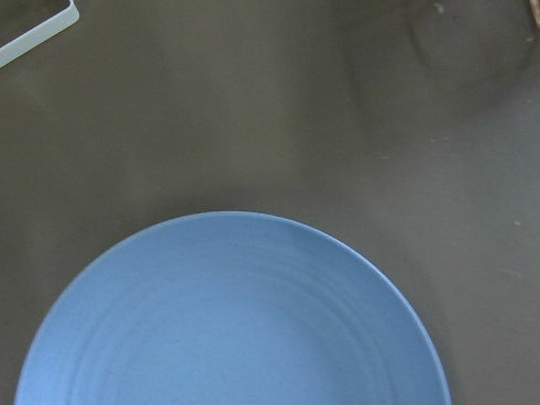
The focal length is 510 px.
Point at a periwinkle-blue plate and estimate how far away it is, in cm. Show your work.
Position in the image: (230, 360)
Opposite edges: (26, 358), (437, 358)
Size in the image = 437 - 26 = 411 px
Physical size ≈ 21.0 cm
Depth = focal length · physical size / size in the image = 510 · 21.0 / 411 = 26.1 cm
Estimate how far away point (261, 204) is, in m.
0.294
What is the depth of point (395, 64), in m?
0.305
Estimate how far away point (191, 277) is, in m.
0.281
